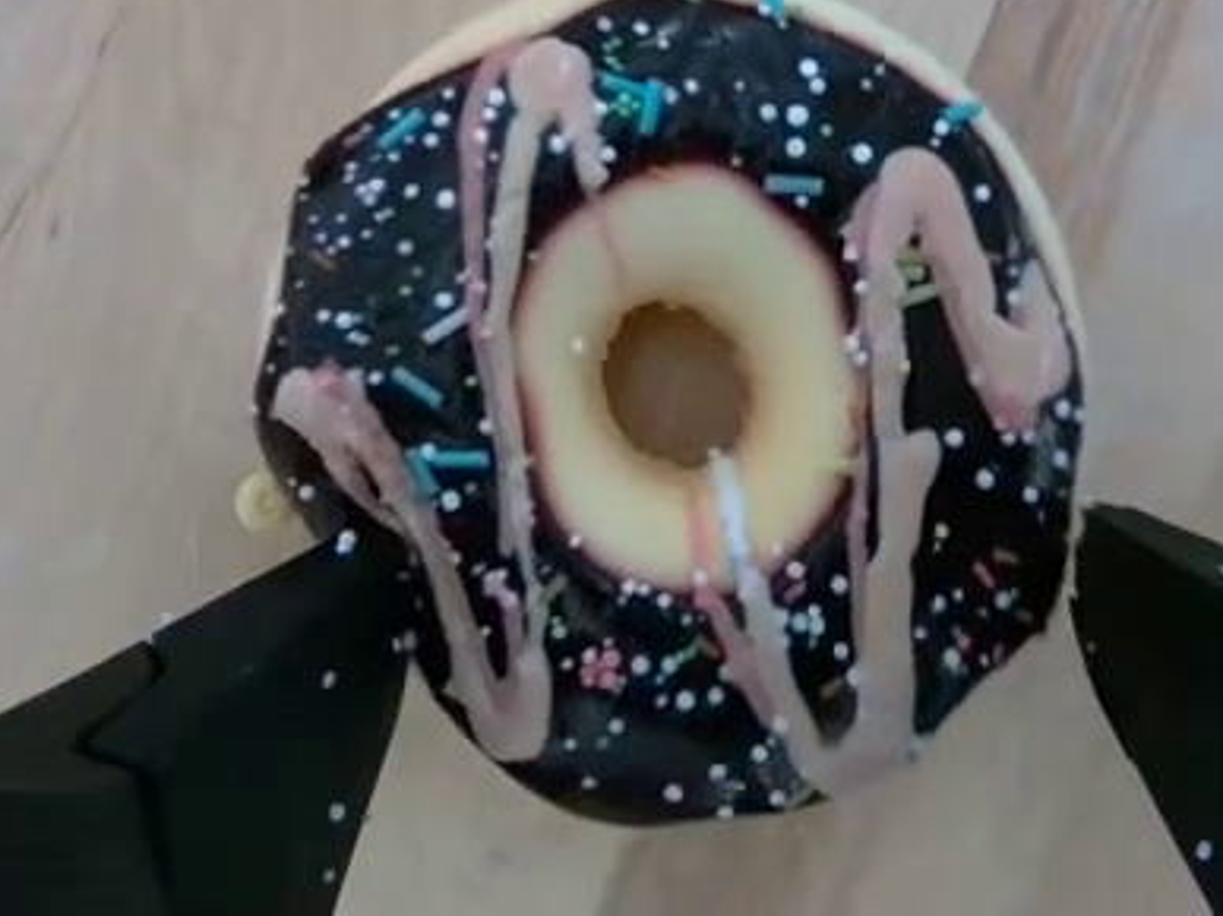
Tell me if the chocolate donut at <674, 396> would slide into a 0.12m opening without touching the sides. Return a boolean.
true
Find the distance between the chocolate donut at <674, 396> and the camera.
Somewhere near 10.0cm.
